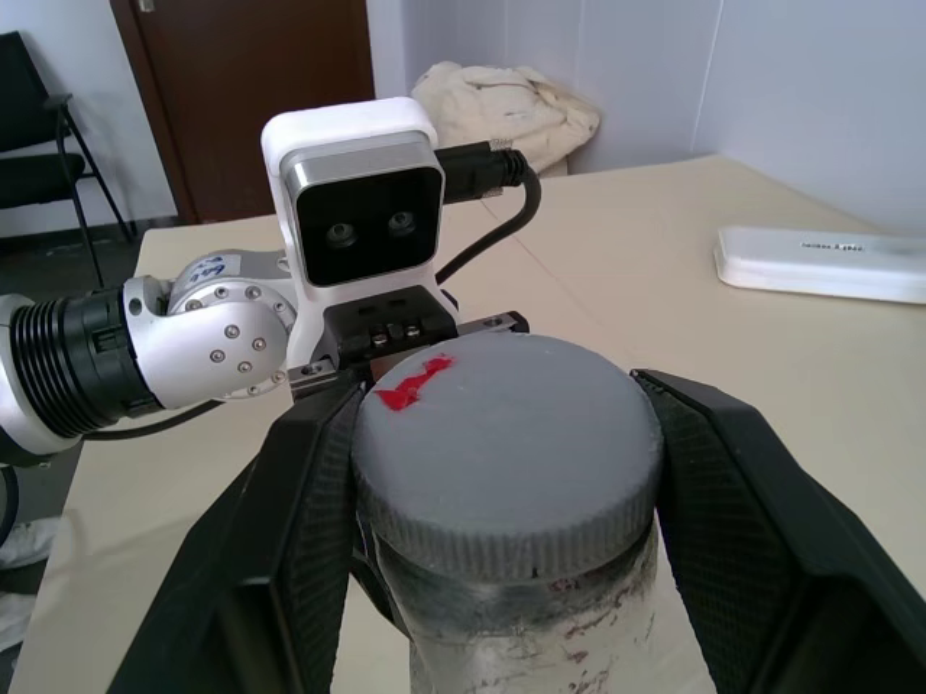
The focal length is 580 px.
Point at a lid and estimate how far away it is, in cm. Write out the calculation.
Pixel: (510, 448)
Endpoints: (353, 457), (660, 457)
Size in pixels = 660 - 353 = 307 px
True size: about 4.4 cm
Depth = focal length * true size / size in pixels = 580 * 4.4 / 307 = 8.3 cm
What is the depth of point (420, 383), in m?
0.096
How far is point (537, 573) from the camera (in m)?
0.074
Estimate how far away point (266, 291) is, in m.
0.241
